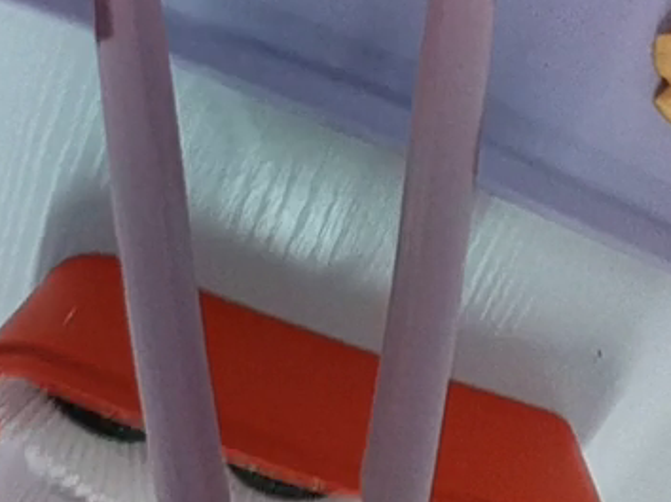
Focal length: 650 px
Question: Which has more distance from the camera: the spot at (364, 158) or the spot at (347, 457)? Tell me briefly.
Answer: The more distant is the spot at (364, 158).

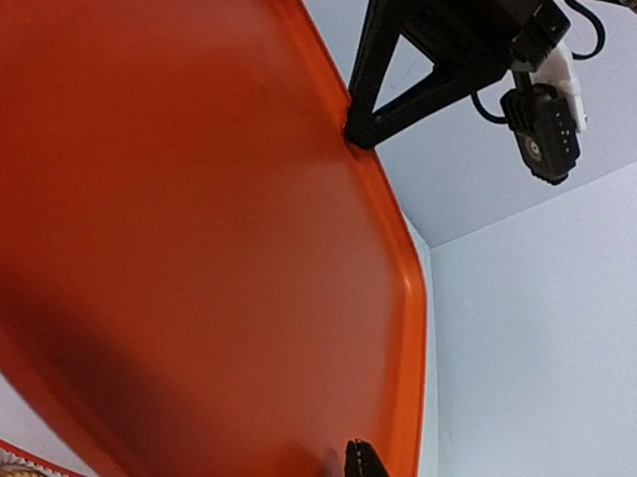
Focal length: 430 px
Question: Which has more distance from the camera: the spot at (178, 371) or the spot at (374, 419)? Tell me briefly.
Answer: The more distant is the spot at (374, 419).

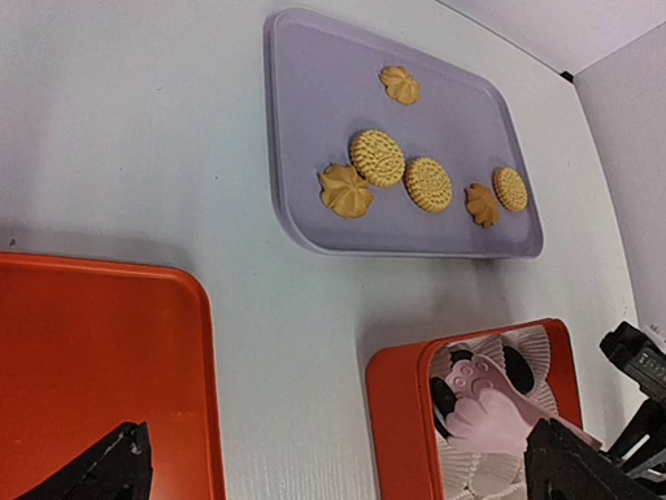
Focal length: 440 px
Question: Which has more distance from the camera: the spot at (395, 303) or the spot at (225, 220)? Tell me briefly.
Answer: The more distant is the spot at (395, 303).

